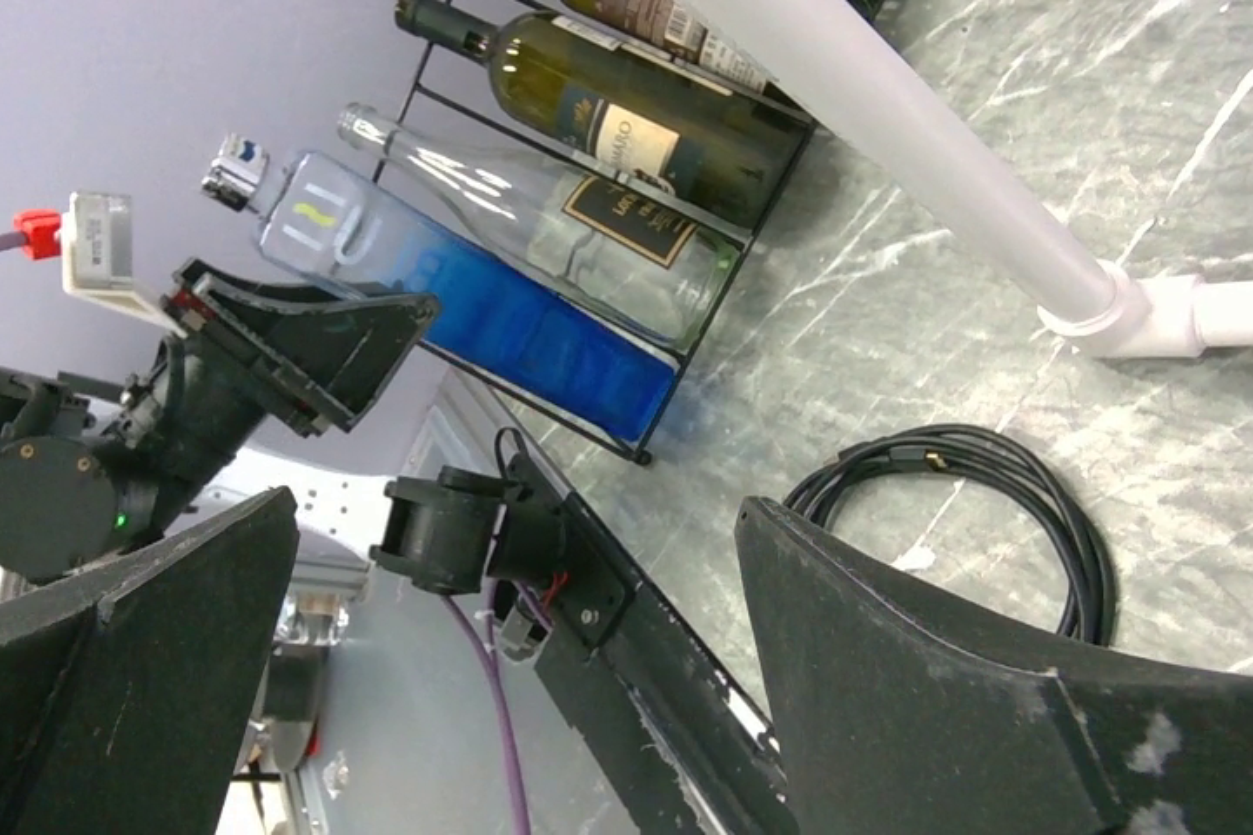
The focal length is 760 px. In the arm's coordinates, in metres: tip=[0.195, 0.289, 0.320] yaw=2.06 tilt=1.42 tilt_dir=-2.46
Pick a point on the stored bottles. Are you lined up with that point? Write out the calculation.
Stored bottles: pixel (609, 131)
Spot straight below the gripper: (1109, 650)
Offset right in the image: about -0.141 m
Offset up in the image: about 0.328 m
Image right, in the arm's axes = (cos(yaw), sin(yaw)) = (cos(2.06), sin(2.06)) = (-0.470, 0.883)
Image up, in the arm's axes = (-sin(yaw), cos(yaw)) = (-0.883, -0.470)
Move = offset right * image right + offset up * image up = -0.141 * (-0.470, 0.883) + 0.328 * (-0.883, -0.470) = (-0.223, -0.279) m
Goal = tip + move = (0.195, 0.289) + (-0.223, -0.279) = (-0.028, 0.010) m
Distance to move = sqrt((-0.223)^2 + (-0.279)^2) = 0.357 m
Lined up (within 0.02 m)? 0.357 >= 0.02, so no
